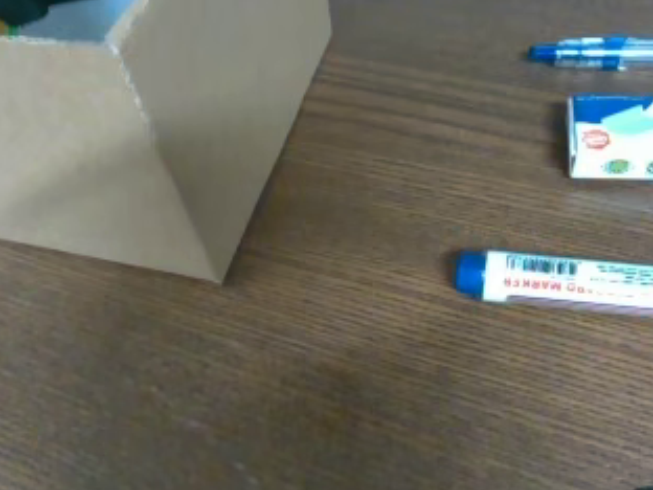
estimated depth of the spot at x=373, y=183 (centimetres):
25.4
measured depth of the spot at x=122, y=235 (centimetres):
22.6
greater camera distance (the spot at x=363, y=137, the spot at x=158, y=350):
spot at x=363, y=137
